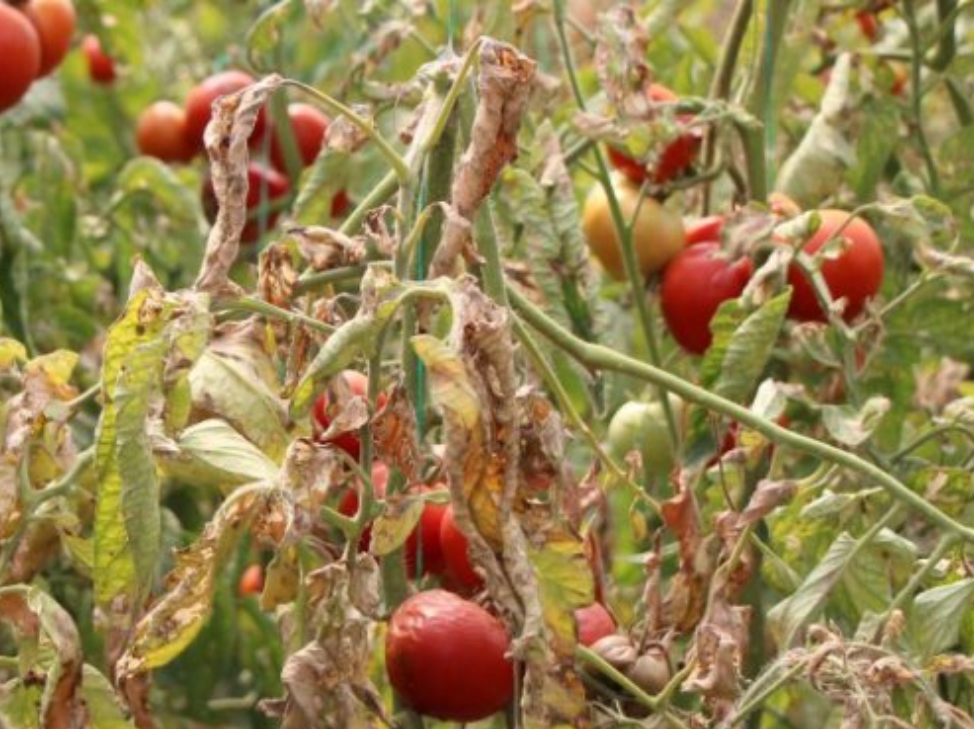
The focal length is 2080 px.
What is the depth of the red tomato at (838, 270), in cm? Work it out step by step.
Endpoints: (826, 209), (826, 321)
Actual span ≈ 7.4 cm
Span in pixels = 321 - 209 = 112 px
Distance = focal length * actual span / span in pixels = 2080 * 7.4 / 112 = 137.4 cm
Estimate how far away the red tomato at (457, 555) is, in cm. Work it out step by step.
Endpoints: (444, 507), (474, 593)
Actual span ≈ 5.0 cm
Span in pixels = sqrt((474 - 444)^2 + (593 - 507)^2) = 91 px
Distance = focal length * actual span / span in pixels = 2080 * 5.0 / 91 = 114.3 cm
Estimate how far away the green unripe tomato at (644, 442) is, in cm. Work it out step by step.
Endpoints: (649, 400), (649, 475)
Actual span ≈ 5.3 cm
Span in pixels = 475 - 400 = 75 px
Distance = focal length * actual span / span in pixels = 2080 * 5.3 / 75 = 147.0 cm
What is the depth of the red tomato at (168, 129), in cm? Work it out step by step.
Endpoints: (164, 100), (164, 163)
Actual span ≈ 6.5 cm
Span in pixels = 163 - 100 = 63 px
Distance = focal length * actual span / span in pixels = 2080 * 6.5 / 63 = 214.6 cm
